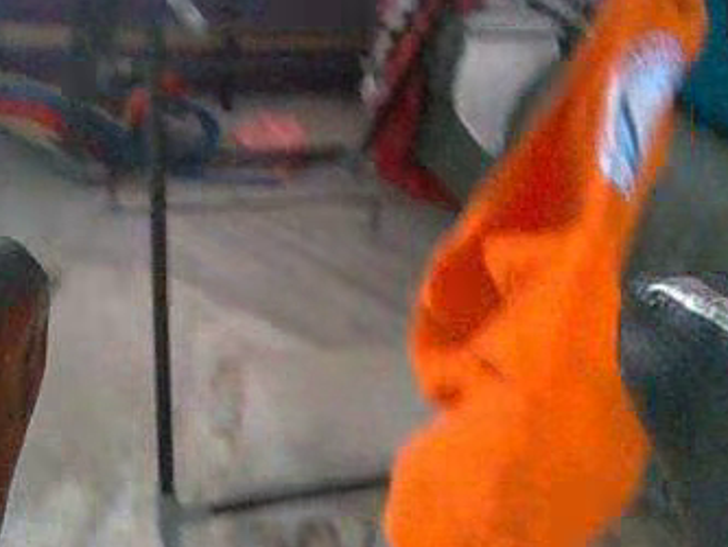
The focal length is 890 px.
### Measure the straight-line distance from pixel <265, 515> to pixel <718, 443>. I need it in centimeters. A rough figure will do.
101

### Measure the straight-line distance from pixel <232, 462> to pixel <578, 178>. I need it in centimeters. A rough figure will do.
78

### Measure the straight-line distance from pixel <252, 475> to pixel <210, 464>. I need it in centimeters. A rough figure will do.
5

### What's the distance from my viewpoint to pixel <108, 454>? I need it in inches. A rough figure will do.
42

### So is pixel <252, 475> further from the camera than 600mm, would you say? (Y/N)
Y

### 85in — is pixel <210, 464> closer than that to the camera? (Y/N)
Y

